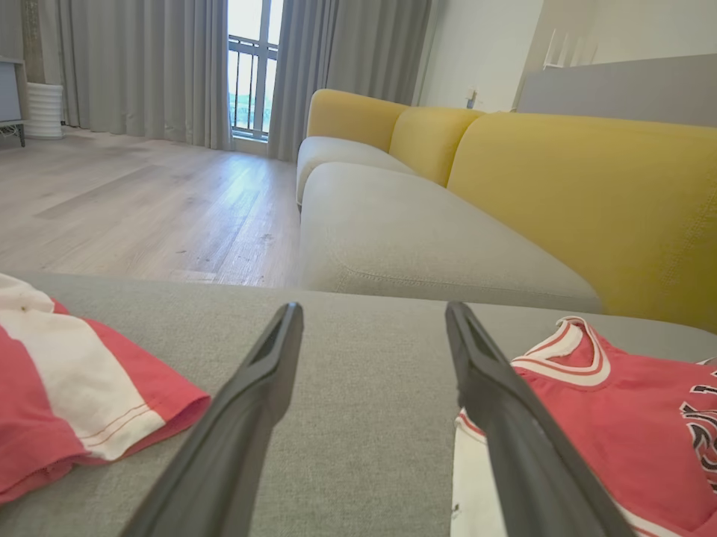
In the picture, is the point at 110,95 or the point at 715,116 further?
the point at 110,95

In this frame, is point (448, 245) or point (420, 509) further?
point (448, 245)

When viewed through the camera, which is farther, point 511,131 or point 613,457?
point 511,131

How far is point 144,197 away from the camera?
177.9cm

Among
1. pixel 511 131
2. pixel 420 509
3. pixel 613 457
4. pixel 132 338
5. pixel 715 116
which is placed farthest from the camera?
pixel 511 131

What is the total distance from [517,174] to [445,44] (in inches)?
84.65

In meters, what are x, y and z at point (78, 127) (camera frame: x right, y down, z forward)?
(-2.378, -1.203, 3.146)

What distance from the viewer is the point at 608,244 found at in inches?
29.23

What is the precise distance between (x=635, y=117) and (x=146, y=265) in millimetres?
1582

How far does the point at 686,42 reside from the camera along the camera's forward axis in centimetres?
118.8

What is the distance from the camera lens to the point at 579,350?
319 millimetres

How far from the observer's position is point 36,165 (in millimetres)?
1928

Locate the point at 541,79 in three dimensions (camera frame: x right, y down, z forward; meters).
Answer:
(0.800, -0.828, 1.576)

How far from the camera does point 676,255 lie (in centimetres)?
62.0

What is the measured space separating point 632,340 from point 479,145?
1.15 meters

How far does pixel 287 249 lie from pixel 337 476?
1334mm

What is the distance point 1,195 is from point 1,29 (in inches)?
69.15

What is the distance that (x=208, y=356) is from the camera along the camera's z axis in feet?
0.86

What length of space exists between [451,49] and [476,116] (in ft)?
4.51

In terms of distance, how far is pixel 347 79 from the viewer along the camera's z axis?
3.32 m

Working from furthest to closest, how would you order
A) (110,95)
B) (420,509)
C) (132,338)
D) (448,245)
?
(110,95), (448,245), (132,338), (420,509)

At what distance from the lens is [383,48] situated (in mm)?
3264

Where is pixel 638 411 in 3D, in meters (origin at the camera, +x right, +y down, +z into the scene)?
(0.197, 0.101, 0.240)
